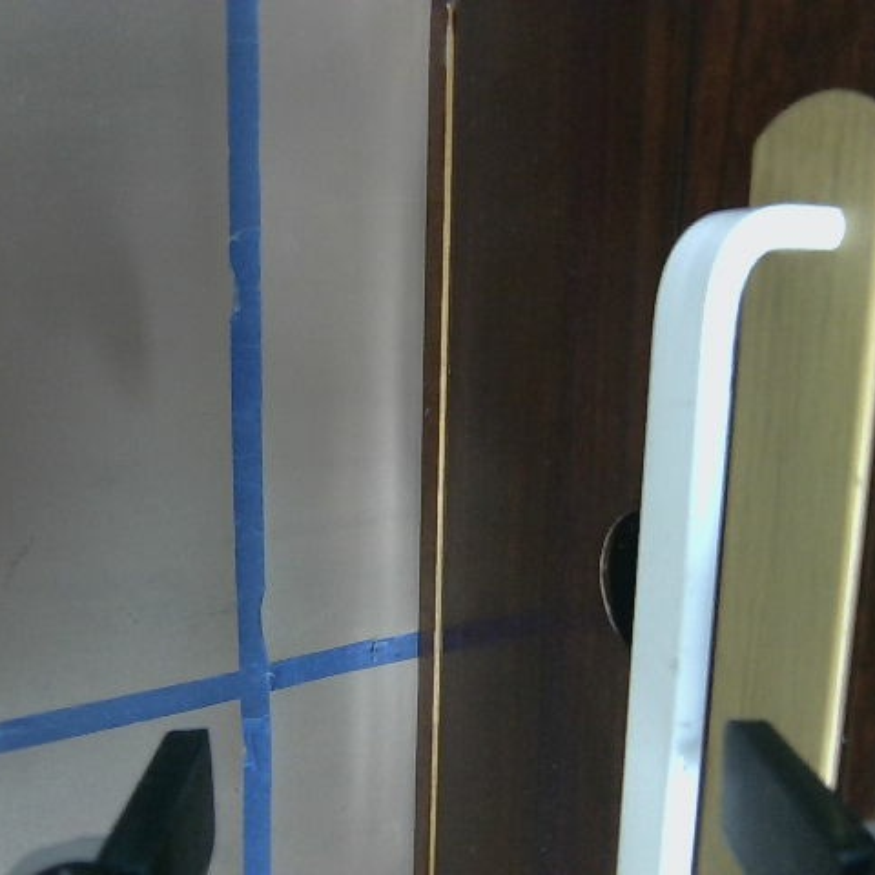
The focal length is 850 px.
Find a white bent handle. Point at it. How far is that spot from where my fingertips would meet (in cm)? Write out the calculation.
Where the fingertips would meet: pixel (462, 744), depth ≈ 16.0 cm
White bent handle: pixel (713, 256), depth ≈ 14.1 cm
Forward = object depth - fingertip depth = 14.1 - 16.0 = -1.9 cm
Right of the fingertips ≈ 4.1 cm
Down from the fingertips ≈ -8.8 cm
Total distance = √(forward² + right² + down²) = √((-1.9)² + 4.1² + (-8.8)²) = 9.9 cm
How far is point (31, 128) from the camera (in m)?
0.232
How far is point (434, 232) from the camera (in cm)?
28.6
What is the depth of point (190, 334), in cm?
25.9
